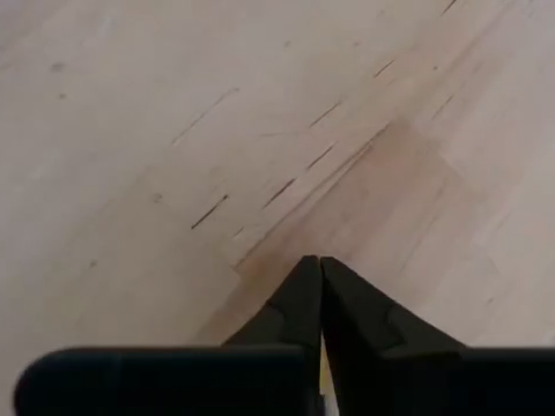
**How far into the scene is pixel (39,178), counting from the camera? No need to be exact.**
The camera sees pixel (39,178) at a depth of 4 inches.

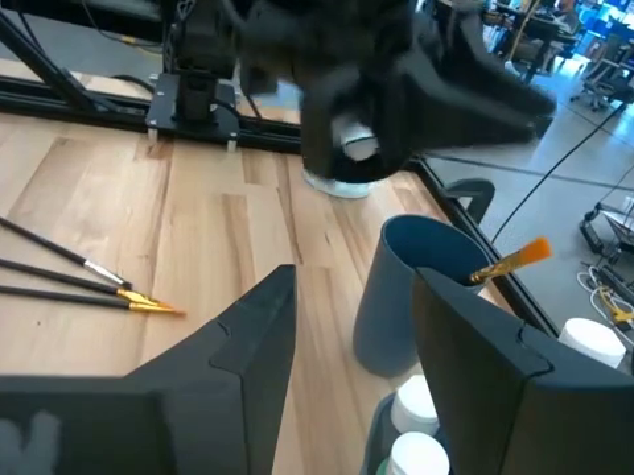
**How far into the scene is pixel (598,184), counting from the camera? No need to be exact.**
The camera sees pixel (598,184) at a depth of 135 inches.

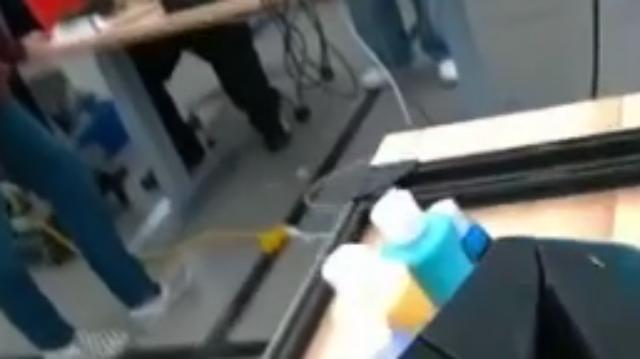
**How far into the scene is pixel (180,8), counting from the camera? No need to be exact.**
The camera sees pixel (180,8) at a depth of 92 inches.

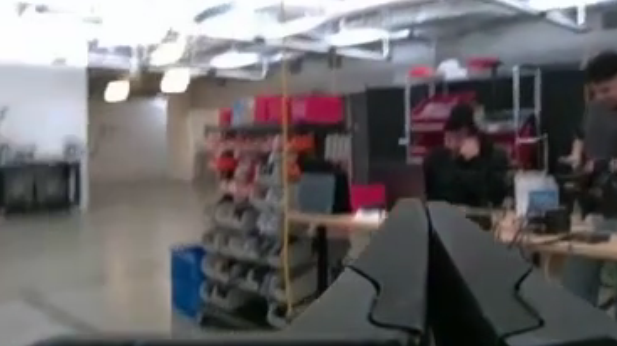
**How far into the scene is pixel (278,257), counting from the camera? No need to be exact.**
The camera sees pixel (278,257) at a depth of 114 inches.

